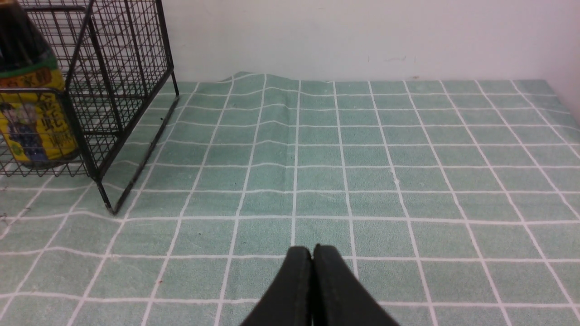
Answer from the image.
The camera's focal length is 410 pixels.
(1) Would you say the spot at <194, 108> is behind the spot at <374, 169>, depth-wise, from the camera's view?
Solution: yes
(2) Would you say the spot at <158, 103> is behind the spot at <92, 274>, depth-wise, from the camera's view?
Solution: yes
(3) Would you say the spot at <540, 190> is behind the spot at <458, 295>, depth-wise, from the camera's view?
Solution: yes
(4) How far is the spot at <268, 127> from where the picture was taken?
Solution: around 468 millimetres
